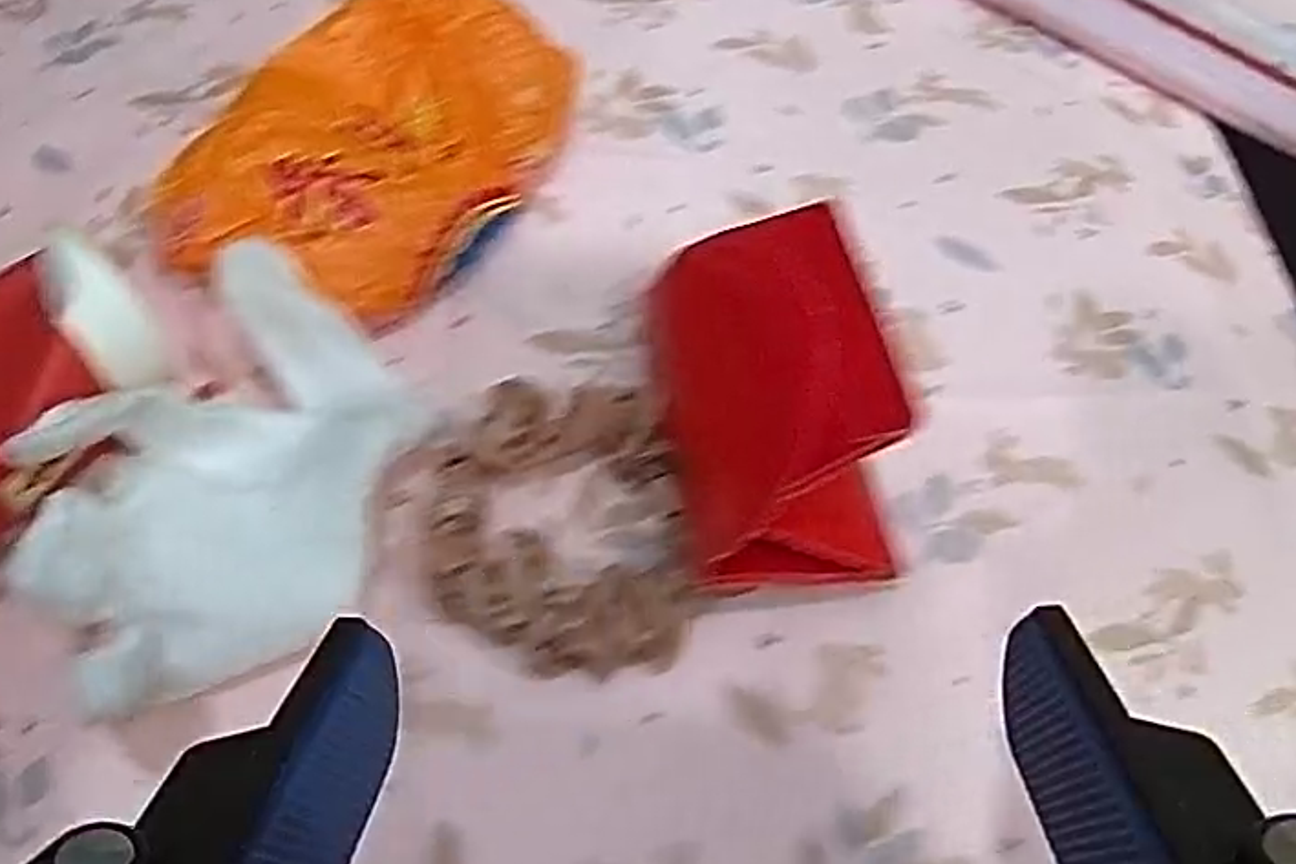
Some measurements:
1. In a mirror-image copy of the picture, is the brown scrunchie at column 501, row 581 farther left than the red packet at column 775, row 368?
[1] no [2] yes
1
2. If you sort the red packet at column 775, row 368 and the brown scrunchie at column 501, row 581 by x ascending, which is at index 0, the brown scrunchie at column 501, row 581 or the red packet at column 775, row 368?
[1] the brown scrunchie [2] the red packet
1
